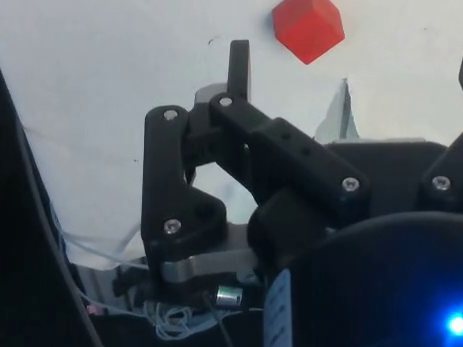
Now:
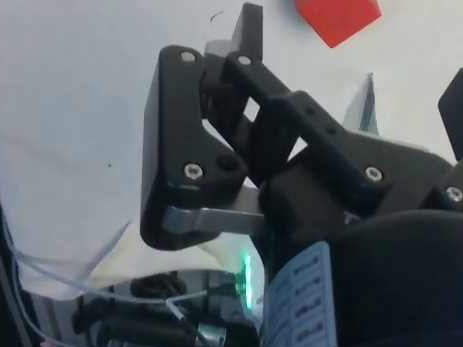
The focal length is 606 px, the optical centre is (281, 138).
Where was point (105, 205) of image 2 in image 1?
[133, 192]
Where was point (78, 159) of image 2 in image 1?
[108, 157]
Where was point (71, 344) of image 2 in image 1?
[113, 306]
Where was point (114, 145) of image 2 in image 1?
[137, 144]
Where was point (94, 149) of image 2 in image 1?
[121, 148]
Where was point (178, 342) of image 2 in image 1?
[202, 301]
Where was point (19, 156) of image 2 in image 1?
[60, 156]
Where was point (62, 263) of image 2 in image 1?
[101, 240]
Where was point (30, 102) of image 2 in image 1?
[67, 114]
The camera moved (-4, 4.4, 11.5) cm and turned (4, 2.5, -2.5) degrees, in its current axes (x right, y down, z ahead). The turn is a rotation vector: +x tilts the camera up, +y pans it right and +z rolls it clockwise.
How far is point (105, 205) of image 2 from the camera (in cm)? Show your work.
Same point in image 1: (133, 192)
Lens distortion: small
With the camera's turn undone = (133, 192) rotated by (-4, -2.5, 2.5) degrees = (100, 229)
Disparity in y = 229 - 205 = 24 px
Pixels from centre = 229 - 138 = 91 px
Depth = (focal length * move down - pixels from centre * move ahead) / disparity = (606 * 4.4 - 91 * 11.5) / 24 = (2666.4 - 1046.5) / 24 = 1619.9 / 24 = 67.5 cm
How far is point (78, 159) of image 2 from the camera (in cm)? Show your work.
Same point in image 1: (108, 157)
Lens distortion: small
With the camera's turn undone = (108, 157) rotated by (-4, -2.5, 2.5) degrees = (77, 192)
Disparity in y = 192 - 159 = 33 px
Pixels from centre = 192 - 138 = 54 px
Depth = (focal length * move down - pixels from centre * move ahead) / disparity = (606 * 4.4 - 54 * 11.5) / 33 = (2666.4 - 621) / 33 = 2045.4 / 33 = 62.0 cm
